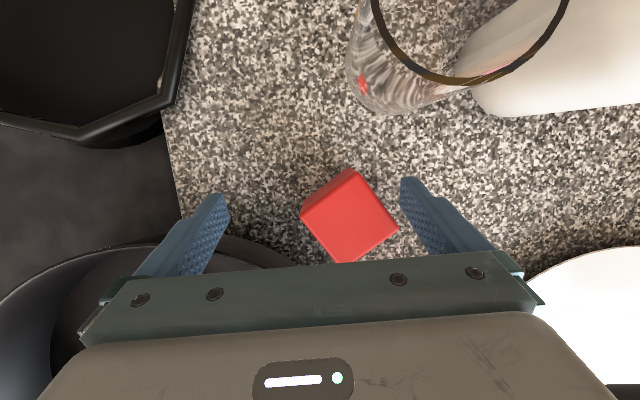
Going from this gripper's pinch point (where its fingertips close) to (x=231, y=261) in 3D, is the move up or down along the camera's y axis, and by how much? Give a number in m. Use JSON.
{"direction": "down", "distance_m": 0.051}

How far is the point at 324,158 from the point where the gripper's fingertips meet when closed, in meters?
0.05

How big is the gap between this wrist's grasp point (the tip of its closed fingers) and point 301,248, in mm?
68

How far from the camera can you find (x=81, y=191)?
0.728 feet

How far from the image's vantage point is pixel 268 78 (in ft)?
0.62

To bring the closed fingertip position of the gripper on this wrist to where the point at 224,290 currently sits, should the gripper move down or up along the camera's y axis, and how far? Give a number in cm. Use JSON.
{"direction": "down", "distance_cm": 2.6}

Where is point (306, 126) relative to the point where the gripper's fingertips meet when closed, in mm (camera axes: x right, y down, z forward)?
(-6, -56, 33)

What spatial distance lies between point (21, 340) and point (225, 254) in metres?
0.18

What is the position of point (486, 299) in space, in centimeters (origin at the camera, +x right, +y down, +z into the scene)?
(4.0, 2.4, 6.2)

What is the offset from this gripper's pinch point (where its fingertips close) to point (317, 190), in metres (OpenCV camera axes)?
(0.003, -0.007, 0.037)

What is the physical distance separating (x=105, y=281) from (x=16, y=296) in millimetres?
52

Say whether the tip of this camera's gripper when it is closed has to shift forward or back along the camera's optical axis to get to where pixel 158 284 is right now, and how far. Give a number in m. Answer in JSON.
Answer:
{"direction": "back", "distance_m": 0.089}

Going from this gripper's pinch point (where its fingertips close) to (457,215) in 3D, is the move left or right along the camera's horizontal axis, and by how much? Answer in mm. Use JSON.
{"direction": "right", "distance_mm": 67}

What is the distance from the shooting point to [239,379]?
50 millimetres

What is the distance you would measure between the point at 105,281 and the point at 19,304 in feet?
0.15

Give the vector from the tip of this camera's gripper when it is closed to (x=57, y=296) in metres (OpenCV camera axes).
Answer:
(-0.196, 0.075, 0.031)

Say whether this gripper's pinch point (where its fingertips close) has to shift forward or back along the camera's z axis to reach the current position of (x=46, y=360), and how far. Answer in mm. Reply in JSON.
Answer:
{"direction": "forward", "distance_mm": 50}

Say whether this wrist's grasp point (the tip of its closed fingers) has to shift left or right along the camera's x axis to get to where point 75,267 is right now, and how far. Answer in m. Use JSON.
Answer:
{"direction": "left", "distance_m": 0.163}

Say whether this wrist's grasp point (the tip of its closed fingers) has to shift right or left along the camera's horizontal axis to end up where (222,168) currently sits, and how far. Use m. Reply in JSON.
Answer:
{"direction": "left", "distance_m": 0.073}

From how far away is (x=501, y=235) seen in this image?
214 mm
